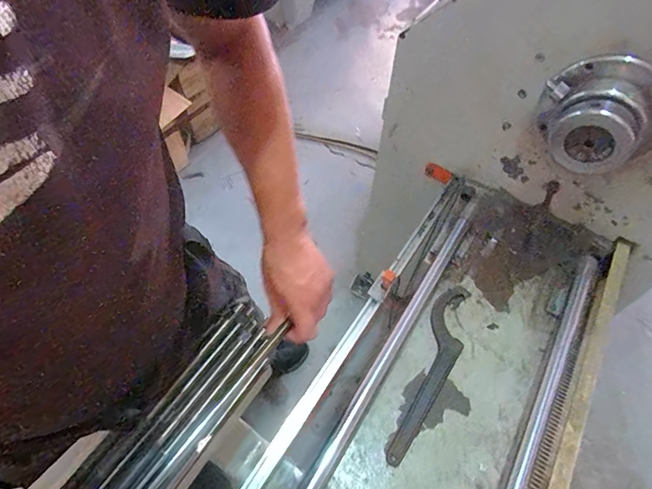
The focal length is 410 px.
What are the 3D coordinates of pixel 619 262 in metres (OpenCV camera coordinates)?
(0.616, 0.038, 0.863)

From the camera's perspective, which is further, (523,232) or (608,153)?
(523,232)

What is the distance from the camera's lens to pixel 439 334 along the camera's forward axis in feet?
2.389

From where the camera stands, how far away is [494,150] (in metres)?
0.865

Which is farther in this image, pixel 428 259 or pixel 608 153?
pixel 428 259

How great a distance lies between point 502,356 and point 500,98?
491mm

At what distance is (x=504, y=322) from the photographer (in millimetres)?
741

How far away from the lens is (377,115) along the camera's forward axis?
254.6cm

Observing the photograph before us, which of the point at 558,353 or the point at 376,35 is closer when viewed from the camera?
the point at 558,353

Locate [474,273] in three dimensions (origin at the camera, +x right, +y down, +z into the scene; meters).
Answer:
(0.286, 0.056, 0.793)

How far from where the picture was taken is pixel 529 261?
0.812 meters

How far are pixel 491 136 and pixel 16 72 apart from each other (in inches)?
33.49

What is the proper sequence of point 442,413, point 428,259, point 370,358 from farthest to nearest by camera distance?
1. point 370,358
2. point 428,259
3. point 442,413

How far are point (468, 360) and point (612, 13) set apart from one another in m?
0.575

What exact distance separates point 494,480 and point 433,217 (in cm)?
48.9

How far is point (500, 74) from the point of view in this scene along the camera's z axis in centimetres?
78.6

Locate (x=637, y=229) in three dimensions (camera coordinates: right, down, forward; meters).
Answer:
(0.611, -0.029, 0.805)

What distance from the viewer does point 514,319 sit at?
0.747 meters

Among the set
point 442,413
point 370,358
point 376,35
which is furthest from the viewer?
point 376,35

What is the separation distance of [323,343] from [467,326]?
689mm

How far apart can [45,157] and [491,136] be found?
83.8 cm

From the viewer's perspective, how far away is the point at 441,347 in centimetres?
71.4

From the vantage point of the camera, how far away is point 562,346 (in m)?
0.715
